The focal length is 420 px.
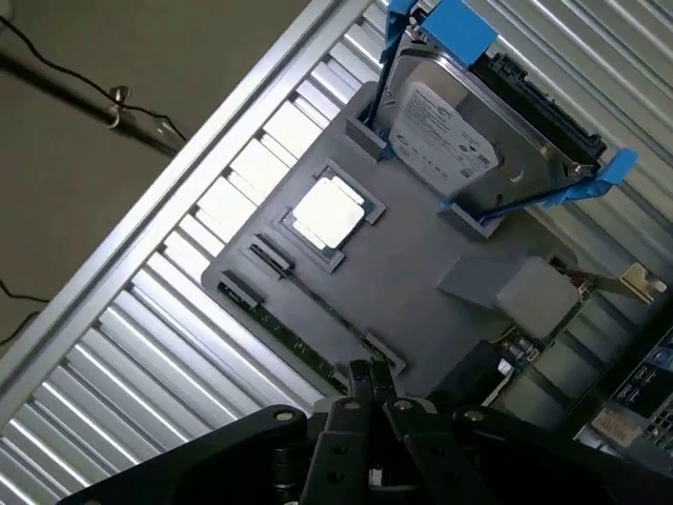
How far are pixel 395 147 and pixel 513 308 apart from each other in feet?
0.51

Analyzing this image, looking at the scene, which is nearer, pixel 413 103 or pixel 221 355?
pixel 413 103

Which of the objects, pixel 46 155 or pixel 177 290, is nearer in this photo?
pixel 177 290

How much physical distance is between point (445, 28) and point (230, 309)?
24.2 centimetres

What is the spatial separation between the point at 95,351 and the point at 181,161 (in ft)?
0.55

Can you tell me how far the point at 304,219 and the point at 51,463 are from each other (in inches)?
11.15

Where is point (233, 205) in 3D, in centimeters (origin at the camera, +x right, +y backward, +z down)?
(-8.0, -32.5, -4.0)

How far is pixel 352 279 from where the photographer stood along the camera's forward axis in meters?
0.32

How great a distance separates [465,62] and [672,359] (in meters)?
0.27

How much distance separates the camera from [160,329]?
327mm

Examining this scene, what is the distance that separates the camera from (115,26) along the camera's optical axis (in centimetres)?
115.4

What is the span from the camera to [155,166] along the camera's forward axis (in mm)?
1154

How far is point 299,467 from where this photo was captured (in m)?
0.10

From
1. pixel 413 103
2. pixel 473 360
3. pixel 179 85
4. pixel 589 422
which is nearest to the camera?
pixel 413 103

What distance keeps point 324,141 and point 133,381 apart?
0.794 ft

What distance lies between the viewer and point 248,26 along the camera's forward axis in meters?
1.13

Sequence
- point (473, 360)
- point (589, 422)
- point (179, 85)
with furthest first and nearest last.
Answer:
point (179, 85) > point (589, 422) > point (473, 360)

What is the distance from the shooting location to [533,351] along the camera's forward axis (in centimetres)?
24.2

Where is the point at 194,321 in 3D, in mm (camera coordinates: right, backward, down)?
(-112, -326, 51)

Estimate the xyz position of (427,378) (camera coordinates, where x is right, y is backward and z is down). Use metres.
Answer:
(0.070, -0.318, 0.093)

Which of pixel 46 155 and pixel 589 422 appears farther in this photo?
pixel 46 155

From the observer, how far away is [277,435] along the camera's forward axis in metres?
0.10

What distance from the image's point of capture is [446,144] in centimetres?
23.2
